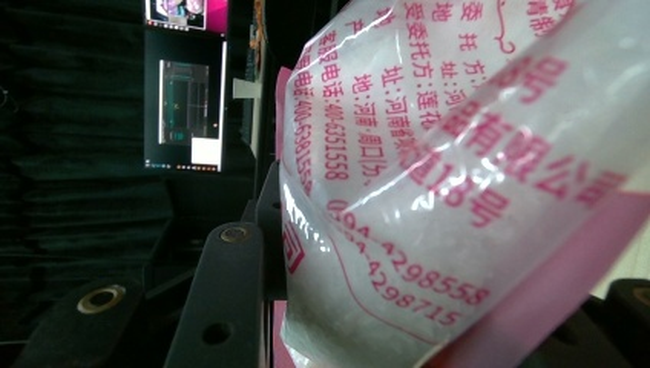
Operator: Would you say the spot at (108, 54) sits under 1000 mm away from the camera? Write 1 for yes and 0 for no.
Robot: 0
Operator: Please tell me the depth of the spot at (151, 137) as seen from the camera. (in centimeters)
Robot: 156.2 cm
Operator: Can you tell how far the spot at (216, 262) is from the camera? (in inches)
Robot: 2.8 in
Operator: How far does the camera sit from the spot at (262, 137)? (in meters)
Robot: 1.216 m
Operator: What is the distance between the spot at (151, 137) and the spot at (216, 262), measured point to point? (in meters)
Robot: 1.707 m
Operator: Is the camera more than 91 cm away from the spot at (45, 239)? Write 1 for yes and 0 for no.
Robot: 1
